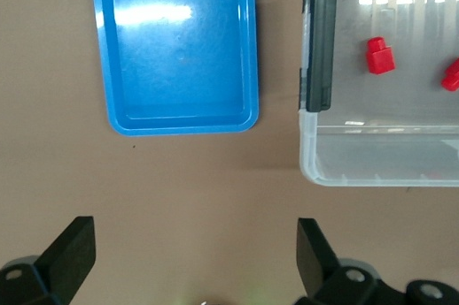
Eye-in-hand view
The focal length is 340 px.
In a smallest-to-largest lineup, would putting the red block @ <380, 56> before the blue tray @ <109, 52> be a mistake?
no

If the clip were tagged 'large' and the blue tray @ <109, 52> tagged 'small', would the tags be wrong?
yes

